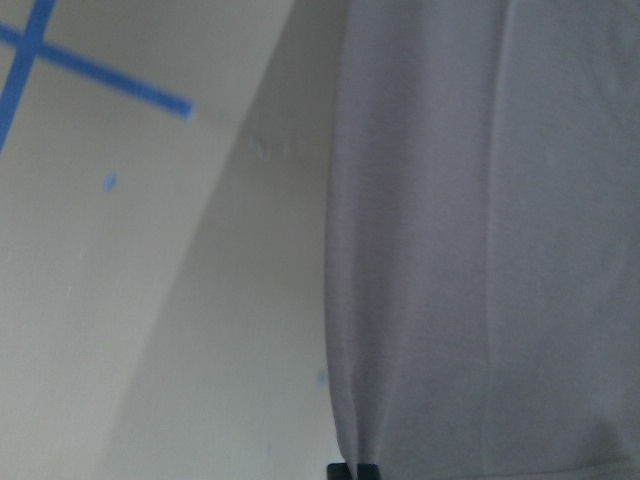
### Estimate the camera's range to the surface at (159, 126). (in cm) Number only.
27.2

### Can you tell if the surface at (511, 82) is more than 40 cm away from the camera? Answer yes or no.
No

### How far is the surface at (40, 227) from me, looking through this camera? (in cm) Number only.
27.1

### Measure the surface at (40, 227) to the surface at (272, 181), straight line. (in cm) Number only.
13.8

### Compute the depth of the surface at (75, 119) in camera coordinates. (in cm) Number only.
26.5

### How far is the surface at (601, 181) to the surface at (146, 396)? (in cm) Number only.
31.9

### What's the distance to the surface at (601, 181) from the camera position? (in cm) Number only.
29.3

